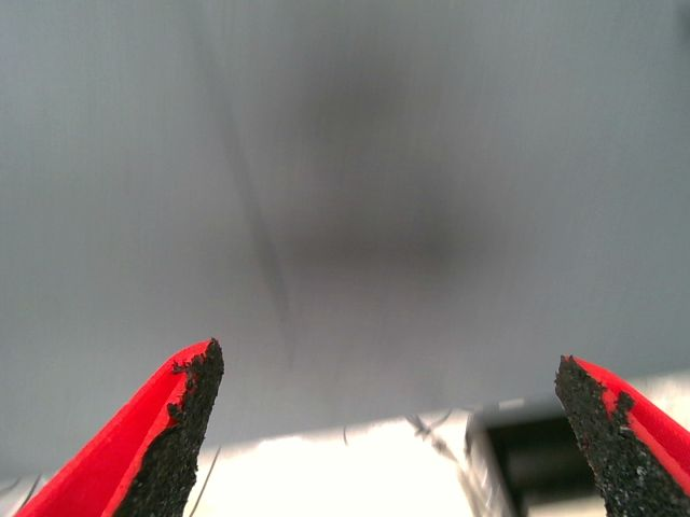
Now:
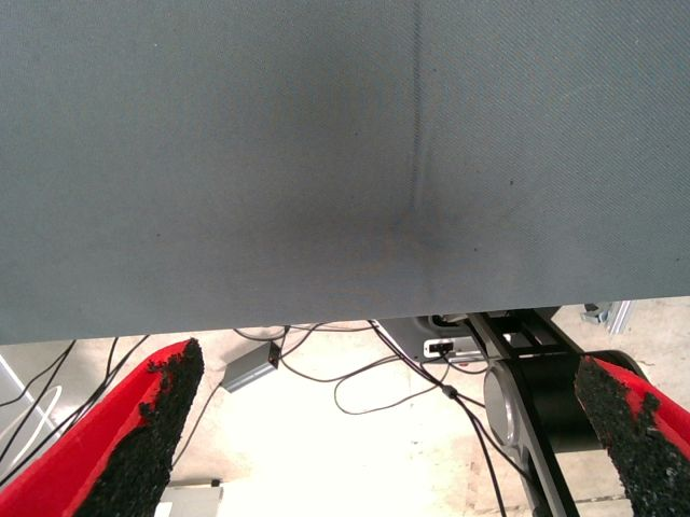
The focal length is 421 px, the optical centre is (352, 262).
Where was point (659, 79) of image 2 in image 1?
[495, 243]
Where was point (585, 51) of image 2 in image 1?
[419, 230]
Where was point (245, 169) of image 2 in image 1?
[133, 349]
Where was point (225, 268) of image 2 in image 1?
hidden
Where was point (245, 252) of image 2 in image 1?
hidden
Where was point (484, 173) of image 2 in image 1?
[354, 331]
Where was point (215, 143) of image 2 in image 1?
[101, 332]
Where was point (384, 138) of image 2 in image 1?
[252, 314]
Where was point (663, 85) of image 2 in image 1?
[501, 247]
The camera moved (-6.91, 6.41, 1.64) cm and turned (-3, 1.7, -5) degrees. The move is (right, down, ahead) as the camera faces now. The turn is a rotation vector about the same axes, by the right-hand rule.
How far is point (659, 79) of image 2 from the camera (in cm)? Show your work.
Same point in image 1: (495, 243)
Lens distortion: small
With the camera's turn undone = (495, 243) rotated by (3, -1.7, 5) degrees = (484, 233)
Parallax in x = 484 - 659 = -175 px
Pixels from centre = 484 - 352 = 132 px
Depth = (focal length * move right - pixels from centre * move ahead) / parallax = (421 * (-6.91) - 132 * 1.64) / (-175) = (-2909.11 - 216.48) / (-175) = -3125.59 / (-175) = 17.9 cm
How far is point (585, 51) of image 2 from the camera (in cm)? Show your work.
Same point in image 1: (419, 230)
Lens distortion: small
With the camera's turn undone = (419, 230) rotated by (3, -1.7, 5) degrees = (410, 213)
Parallax in x = 410 - 585 = -175 px
Pixels from centre = 410 - 352 = 58 px
Depth = (focal length * move right - pixels from centre * move ahead) / parallax = (421 * (-6.91) - 58 * 1.64) / (-175) = (-2909.11 - 95.12) / (-175) = -3004.23 / (-175) = 17.2 cm
